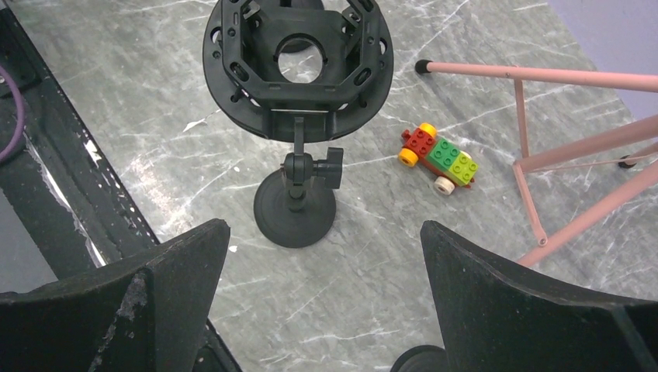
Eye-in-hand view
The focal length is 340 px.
Input: Please report the distance between the lens and point (355, 336). Measure in cm.
Output: 44.5 centimetres
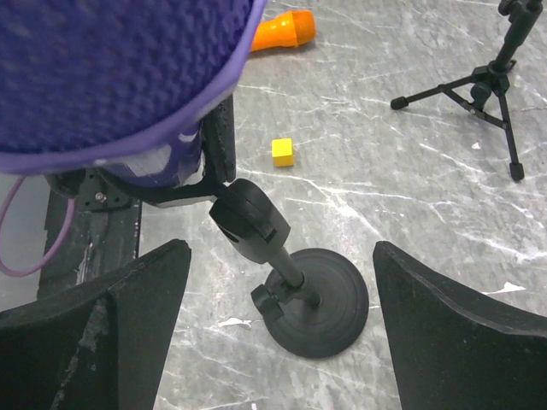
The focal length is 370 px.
Input: Please report the distance between the lens and point (6, 189). Measure in cm.
Output: 52.6 centimetres
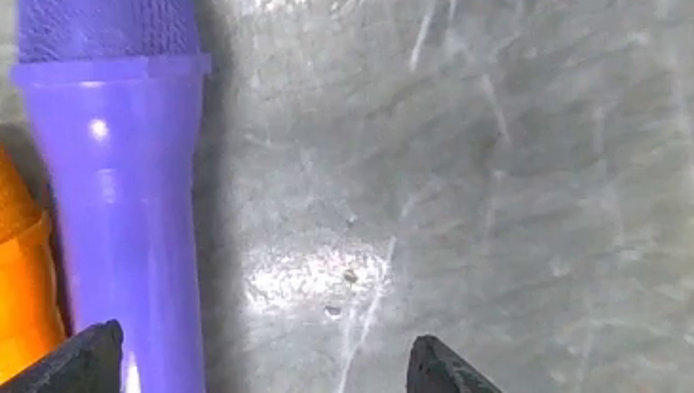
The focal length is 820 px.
Input: Please report the distance between the lens and point (615, 6). Measure in cm.
Output: 22.4 centimetres
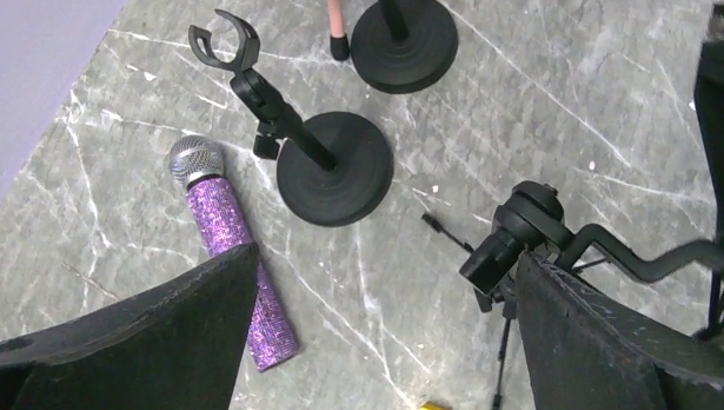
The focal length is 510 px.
Input: Please report the distance between the lens and point (476, 351). Measure in cm.
Output: 42.9 centimetres
